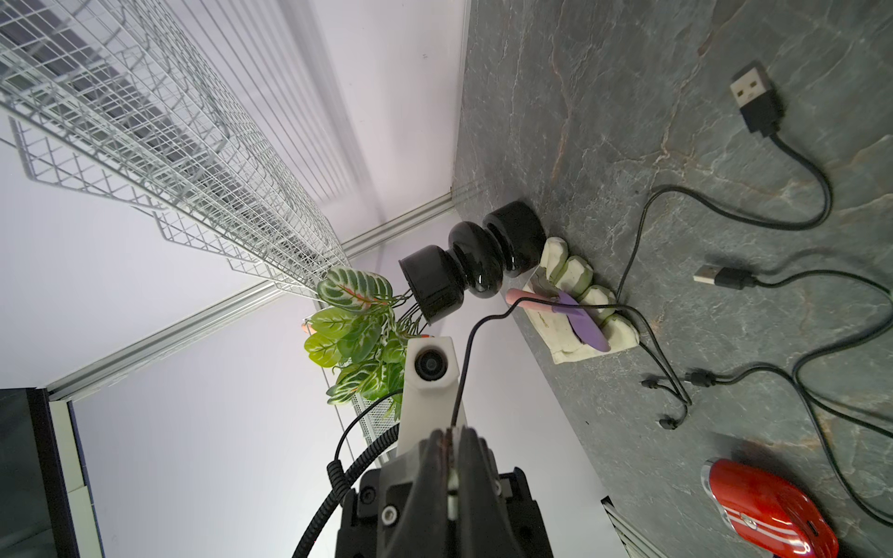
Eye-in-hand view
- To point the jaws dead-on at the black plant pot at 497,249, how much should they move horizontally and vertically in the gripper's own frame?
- 6.0cm to the right, 6.8cm down
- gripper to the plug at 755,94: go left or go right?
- Right
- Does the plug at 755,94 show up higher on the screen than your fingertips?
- Yes
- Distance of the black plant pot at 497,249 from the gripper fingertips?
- 32.3cm
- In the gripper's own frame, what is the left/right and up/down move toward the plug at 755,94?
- 14.6cm to the right, 9.2cm up
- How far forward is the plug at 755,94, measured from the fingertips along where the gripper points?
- 10.8cm
